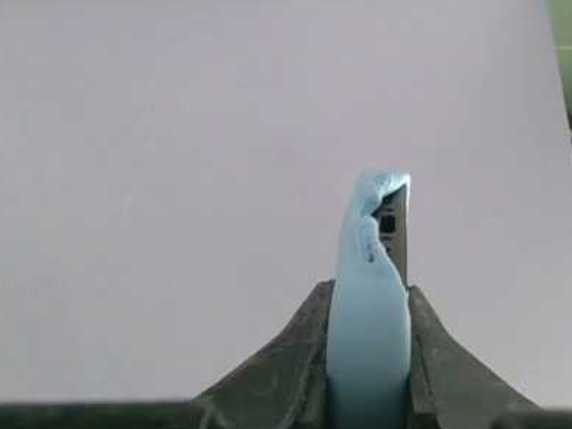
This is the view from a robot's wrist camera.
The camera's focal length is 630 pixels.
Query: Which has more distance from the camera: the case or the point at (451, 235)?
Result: the point at (451, 235)
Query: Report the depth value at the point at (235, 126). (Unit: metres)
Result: 0.885m
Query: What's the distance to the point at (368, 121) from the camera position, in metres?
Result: 0.892m
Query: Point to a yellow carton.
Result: not in the image
